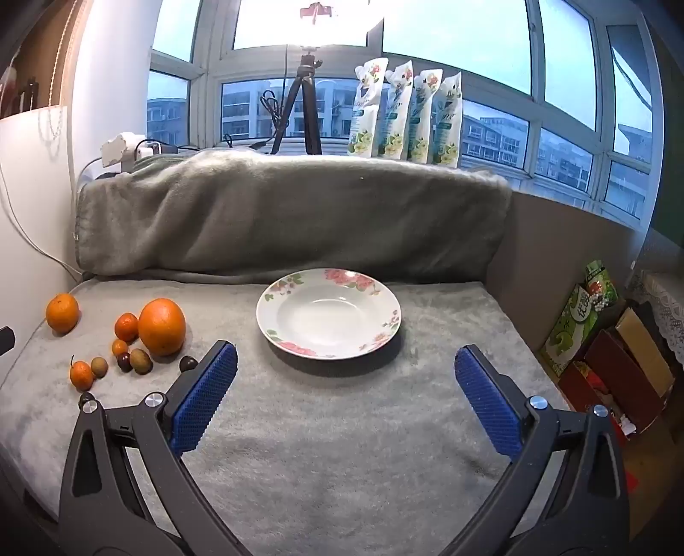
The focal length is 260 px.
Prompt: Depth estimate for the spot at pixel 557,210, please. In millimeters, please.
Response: Roughly 398 millimeters

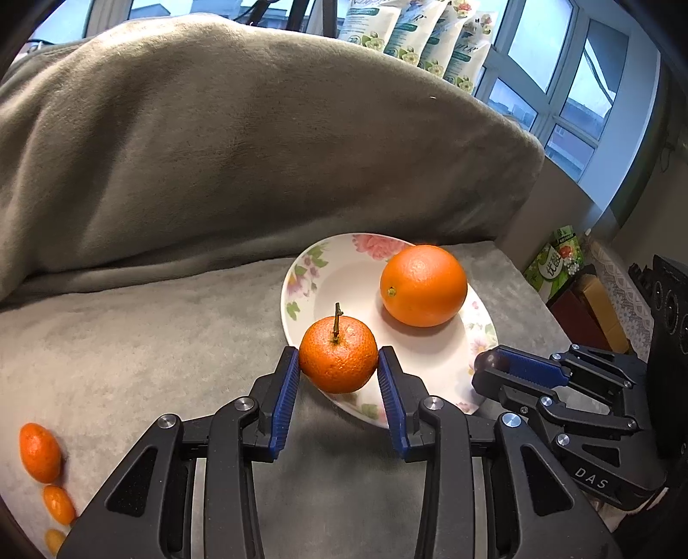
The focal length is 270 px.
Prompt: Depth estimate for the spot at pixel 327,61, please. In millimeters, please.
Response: Roughly 128 millimeters

